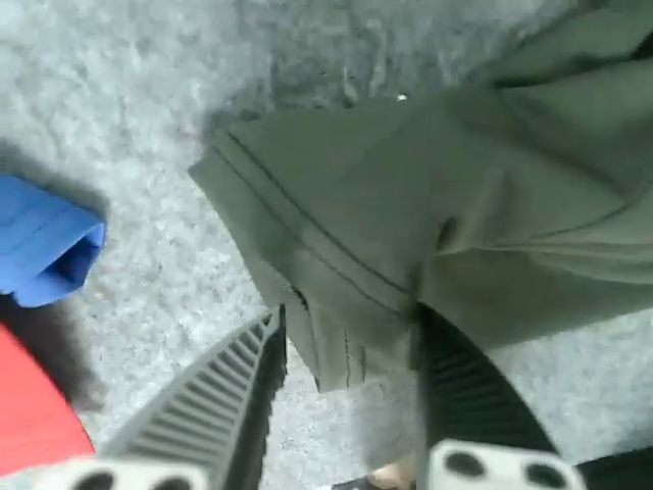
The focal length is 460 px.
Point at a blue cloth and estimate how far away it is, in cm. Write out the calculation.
Position in the image: (51, 239)
Endpoints: (52, 195), (52, 301)
Size in pixels = 301 - 195 = 106 px
Actual size ≈ 3.6 cm
Depth = focal length × actual size / size in pixels = 460 × 3.6 / 106 = 15.6 cm
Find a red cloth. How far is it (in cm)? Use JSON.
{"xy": [42, 433], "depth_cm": 19.4}
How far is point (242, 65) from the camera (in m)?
0.152
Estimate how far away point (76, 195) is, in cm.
17.0
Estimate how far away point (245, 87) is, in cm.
15.5
